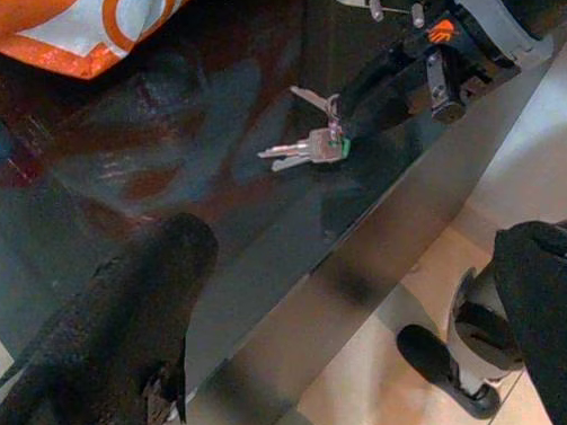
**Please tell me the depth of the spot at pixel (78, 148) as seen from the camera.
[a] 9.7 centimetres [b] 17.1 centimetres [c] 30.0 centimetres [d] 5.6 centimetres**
[c]

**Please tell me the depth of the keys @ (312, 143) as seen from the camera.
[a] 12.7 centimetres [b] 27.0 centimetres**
[b]

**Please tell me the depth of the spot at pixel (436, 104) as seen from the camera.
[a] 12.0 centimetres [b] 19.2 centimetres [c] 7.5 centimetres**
[b]

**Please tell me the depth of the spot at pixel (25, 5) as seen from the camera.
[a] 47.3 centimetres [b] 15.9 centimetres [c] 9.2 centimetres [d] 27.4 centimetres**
[d]

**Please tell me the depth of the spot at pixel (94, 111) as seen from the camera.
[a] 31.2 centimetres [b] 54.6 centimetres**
[a]

